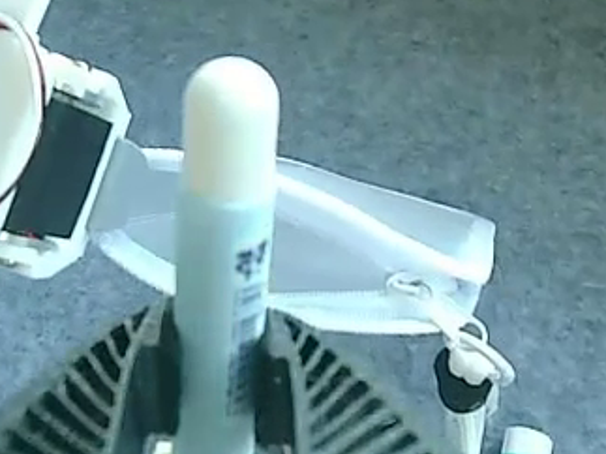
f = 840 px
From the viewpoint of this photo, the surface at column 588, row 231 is 43.2 centimetres away.
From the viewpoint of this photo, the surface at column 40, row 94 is 16.4 centimetres away.
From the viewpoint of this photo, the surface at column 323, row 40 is 51.5 centimetres away.
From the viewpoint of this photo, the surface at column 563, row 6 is 50.8 centimetres away.
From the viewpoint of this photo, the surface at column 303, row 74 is 50.3 centimetres away.
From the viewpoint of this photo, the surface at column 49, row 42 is 53.8 centimetres away.
